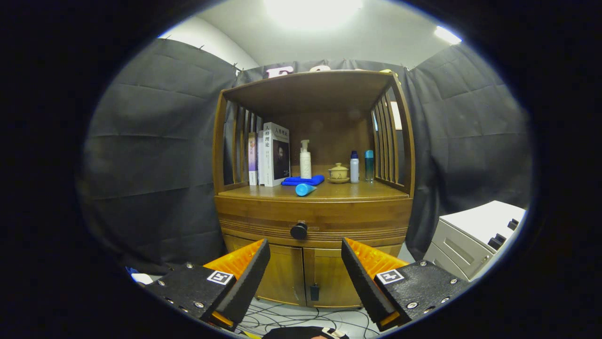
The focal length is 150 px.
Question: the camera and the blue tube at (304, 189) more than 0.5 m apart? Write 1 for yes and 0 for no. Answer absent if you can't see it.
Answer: 0

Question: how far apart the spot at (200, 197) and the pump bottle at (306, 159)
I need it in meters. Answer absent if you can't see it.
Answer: 0.795 m

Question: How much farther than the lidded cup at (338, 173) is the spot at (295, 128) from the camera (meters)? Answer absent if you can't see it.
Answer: 0.147 m

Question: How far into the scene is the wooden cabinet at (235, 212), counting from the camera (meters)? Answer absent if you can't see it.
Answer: 0.391 m

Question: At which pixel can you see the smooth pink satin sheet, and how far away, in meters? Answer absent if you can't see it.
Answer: absent

